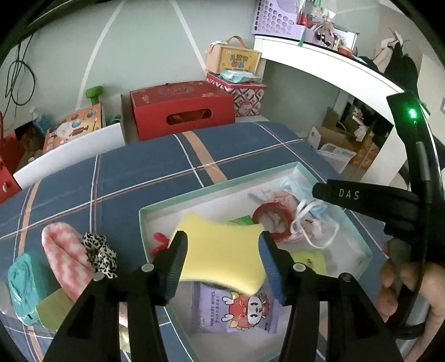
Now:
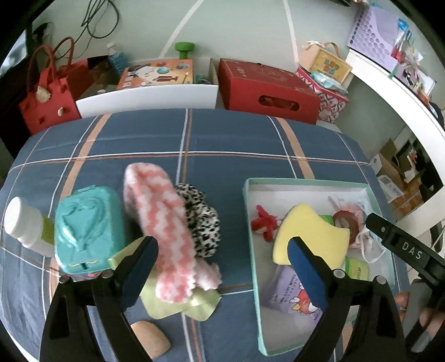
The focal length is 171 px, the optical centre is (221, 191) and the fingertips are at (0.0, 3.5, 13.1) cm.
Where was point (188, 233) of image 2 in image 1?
[90, 277]
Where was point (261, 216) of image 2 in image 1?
[160, 243]
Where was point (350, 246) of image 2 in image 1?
[287, 239]
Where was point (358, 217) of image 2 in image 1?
[289, 203]
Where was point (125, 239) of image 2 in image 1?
[49, 290]
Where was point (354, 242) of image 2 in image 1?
[291, 233]
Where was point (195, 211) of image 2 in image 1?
[98, 255]
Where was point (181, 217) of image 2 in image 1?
[84, 264]
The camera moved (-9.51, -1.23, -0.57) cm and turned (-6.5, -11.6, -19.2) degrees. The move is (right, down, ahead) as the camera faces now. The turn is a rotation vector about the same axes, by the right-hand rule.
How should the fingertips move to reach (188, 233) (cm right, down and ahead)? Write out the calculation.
Match in image 1: (90, 277)
Lens distortion: too large to triangulate
Depth by eye: about 16.4 cm
Right of the camera: about -3.2 cm
Down from the camera: about 4.2 cm
Offset = (right, down, depth) - fingertips = (-3.2, 4.2, 16.4) - (0.0, 3.5, 13.1) = (-3.2, 0.7, 3.3) cm
Between the fingers? no
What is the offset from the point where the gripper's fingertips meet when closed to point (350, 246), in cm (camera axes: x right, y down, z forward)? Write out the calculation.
Match in image 1: (287, 239)
Lens distortion: too large to triangulate
Depth by eye: about 20.6 cm
Right of the camera: about 20.7 cm
Down from the camera: about 8.8 cm
Offset = (right, down, depth) - fingertips = (20.7, 8.8, 20.6) - (0.0, 3.5, 13.1) = (20.7, 5.3, 7.5) cm
Between the fingers? no
